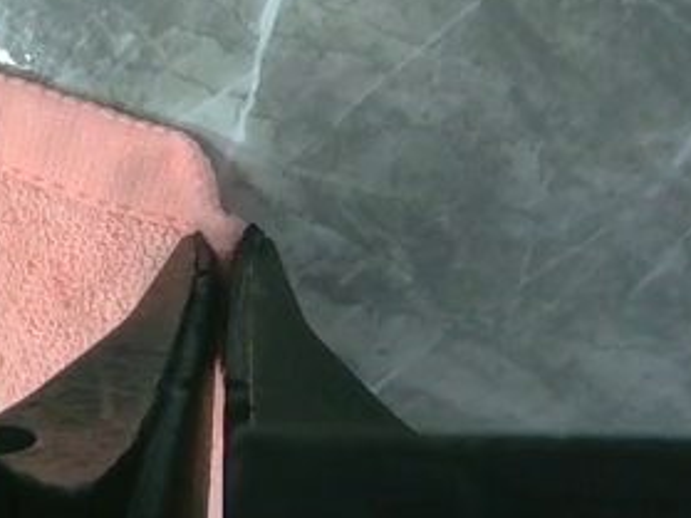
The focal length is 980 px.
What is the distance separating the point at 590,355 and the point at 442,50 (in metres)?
0.06

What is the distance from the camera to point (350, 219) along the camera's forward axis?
149 mm

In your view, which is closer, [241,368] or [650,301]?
[241,368]

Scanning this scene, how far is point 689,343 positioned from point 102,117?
0.319 ft

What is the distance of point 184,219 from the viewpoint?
0.480 ft

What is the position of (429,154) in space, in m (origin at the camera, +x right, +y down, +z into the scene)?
(0.012, -0.015, 0.144)

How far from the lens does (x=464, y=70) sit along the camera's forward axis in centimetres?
13.8

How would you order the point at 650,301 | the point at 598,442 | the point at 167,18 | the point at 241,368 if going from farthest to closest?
1. the point at 650,301
2. the point at 167,18
3. the point at 241,368
4. the point at 598,442

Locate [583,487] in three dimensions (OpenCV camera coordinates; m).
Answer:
(0.008, 0.008, 0.035)

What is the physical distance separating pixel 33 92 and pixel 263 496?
11.7cm

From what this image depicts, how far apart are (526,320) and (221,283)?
0.176 feet

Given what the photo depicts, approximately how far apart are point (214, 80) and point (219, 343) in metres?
0.05

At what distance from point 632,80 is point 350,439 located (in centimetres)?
11.7

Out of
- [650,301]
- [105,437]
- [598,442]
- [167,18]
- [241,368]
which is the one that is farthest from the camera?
[650,301]

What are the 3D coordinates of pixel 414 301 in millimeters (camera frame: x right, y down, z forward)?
(10, 6, 155)

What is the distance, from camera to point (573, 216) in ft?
0.49

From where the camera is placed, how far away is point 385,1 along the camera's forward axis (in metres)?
0.13

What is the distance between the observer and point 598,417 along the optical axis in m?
0.17

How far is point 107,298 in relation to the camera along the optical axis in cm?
15.2

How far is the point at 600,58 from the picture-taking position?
0.14 meters

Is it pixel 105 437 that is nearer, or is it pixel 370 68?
pixel 105 437

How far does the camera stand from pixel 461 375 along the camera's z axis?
0.16 meters

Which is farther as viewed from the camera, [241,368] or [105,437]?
[241,368]
